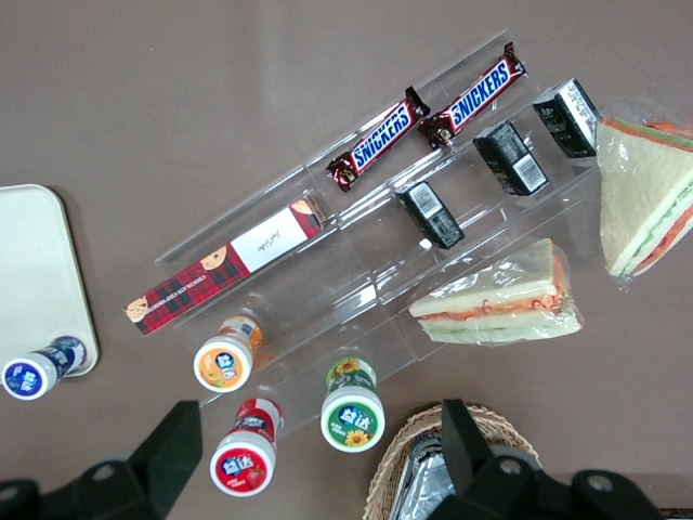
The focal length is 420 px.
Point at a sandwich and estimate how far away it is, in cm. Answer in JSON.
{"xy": [515, 300], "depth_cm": 32.9}
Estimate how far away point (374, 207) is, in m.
0.543
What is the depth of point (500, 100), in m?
0.511
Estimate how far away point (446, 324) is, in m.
0.389
